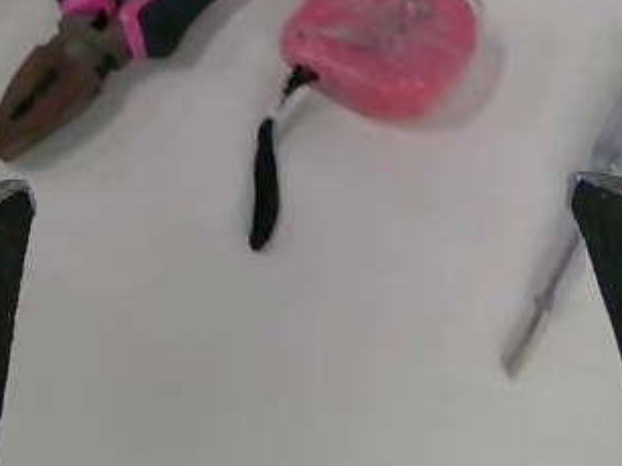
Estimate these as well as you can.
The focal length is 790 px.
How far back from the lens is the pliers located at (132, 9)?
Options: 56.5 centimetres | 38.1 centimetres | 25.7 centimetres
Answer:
25.7 centimetres
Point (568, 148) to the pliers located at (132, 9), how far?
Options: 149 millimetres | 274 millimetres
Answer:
149 millimetres
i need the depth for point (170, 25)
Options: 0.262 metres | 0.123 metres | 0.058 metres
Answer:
0.262 metres
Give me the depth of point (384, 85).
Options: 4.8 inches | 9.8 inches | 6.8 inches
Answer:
9.8 inches
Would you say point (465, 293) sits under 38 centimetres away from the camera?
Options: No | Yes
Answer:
Yes
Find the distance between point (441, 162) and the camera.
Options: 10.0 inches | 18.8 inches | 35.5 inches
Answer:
10.0 inches
